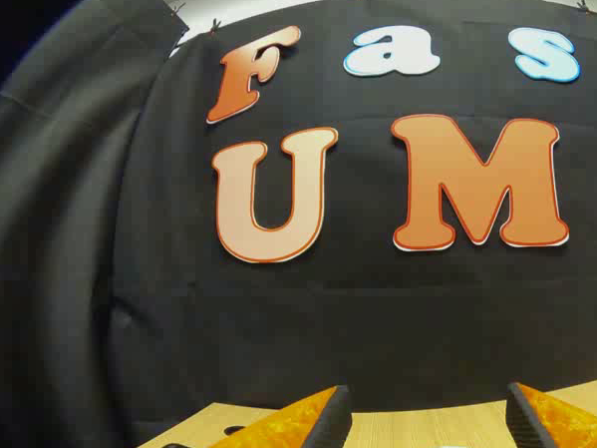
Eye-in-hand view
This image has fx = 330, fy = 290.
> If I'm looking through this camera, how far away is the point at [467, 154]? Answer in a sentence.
The point at [467, 154] sits about 612 mm away.
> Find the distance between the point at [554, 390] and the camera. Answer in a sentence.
It's 437 mm away.
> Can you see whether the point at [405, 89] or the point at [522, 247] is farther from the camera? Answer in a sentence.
The point at [405, 89] sits farther back.
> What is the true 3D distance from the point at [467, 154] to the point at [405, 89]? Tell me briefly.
251 mm
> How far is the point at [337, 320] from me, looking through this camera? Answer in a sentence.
Its depth is about 662 mm.
